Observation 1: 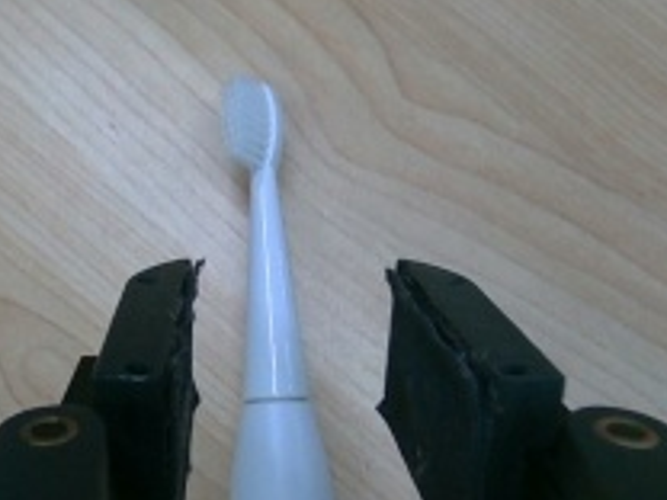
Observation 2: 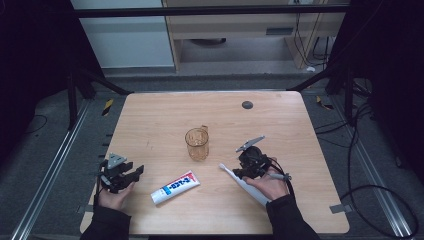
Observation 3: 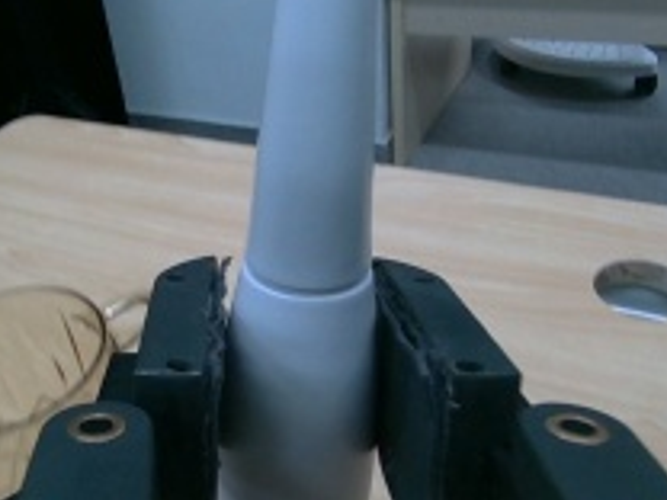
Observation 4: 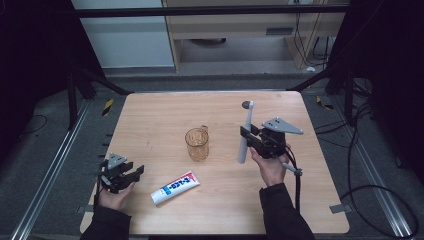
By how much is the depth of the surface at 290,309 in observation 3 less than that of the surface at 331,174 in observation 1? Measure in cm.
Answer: 10.1 centimetres
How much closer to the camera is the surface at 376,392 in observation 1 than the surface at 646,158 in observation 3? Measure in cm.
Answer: 132.7 centimetres
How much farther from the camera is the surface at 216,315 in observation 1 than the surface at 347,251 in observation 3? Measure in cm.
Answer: 8.8 centimetres
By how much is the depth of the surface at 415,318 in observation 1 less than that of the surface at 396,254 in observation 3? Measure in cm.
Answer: 33.8 centimetres
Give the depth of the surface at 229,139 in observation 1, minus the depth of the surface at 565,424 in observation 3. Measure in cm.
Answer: 10.8 centimetres
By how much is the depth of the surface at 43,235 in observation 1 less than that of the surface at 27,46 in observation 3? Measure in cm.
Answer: 121.6 centimetres
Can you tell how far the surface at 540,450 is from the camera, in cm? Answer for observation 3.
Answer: 7.0 centimetres
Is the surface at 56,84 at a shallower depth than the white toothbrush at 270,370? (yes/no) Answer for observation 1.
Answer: No
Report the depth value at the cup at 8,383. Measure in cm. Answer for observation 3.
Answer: 27.2 centimetres
